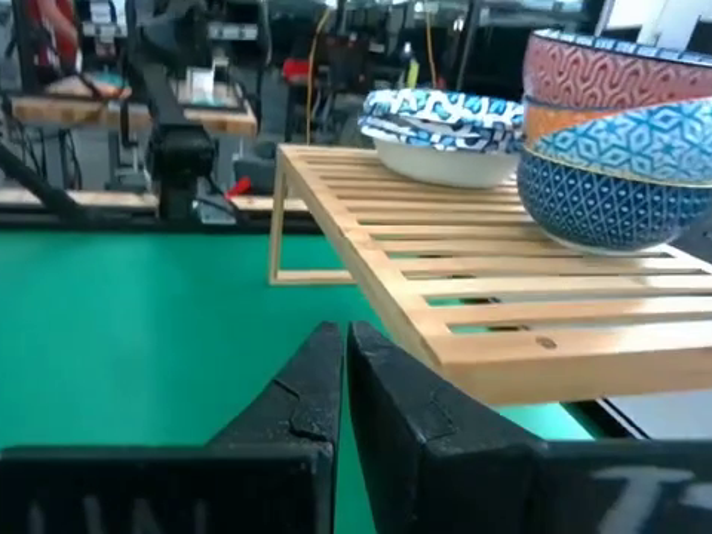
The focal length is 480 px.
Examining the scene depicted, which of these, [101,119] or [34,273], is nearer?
[34,273]

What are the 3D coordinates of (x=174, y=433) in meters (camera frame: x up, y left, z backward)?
(-0.127, 0.138, -0.354)

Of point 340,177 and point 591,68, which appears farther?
point 340,177

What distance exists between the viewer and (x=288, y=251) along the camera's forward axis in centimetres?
69.7

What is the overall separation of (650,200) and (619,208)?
17 millimetres

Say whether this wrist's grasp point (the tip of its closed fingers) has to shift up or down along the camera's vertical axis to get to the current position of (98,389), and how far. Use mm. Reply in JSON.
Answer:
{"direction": "down", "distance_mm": 83}

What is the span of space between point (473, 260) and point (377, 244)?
60 millimetres

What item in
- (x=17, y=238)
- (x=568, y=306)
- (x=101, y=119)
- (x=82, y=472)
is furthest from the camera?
(x=101, y=119)

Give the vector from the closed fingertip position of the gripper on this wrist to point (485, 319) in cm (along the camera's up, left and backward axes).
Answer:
(-0.7, -6.2, -13.1)

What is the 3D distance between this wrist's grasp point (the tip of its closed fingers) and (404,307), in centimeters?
13.2

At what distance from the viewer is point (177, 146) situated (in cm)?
62.1

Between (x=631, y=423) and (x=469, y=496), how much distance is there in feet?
1.564

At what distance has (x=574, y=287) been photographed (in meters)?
0.290

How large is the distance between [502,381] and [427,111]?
0.269 metres

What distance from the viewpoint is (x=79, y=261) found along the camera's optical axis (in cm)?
57.6

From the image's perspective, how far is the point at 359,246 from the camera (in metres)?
0.300

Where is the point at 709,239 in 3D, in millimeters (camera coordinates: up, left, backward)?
(166, -2123, -3114)

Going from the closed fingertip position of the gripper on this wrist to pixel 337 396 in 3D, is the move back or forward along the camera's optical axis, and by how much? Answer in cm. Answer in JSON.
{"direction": "back", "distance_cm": 3.8}

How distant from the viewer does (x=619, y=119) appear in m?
0.298

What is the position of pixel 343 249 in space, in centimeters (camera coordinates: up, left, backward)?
(1.1, 0.9, -31.7)

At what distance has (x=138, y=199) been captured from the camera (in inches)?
31.06

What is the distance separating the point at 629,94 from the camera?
0.294 m

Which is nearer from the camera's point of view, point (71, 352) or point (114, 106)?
point (71, 352)

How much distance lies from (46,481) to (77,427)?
377 mm

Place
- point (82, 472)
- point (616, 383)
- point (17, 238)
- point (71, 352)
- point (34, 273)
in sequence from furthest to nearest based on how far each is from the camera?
point (17, 238) → point (34, 273) → point (71, 352) → point (616, 383) → point (82, 472)

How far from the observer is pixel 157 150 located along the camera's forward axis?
24.27 inches

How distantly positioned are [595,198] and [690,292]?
0.081 m
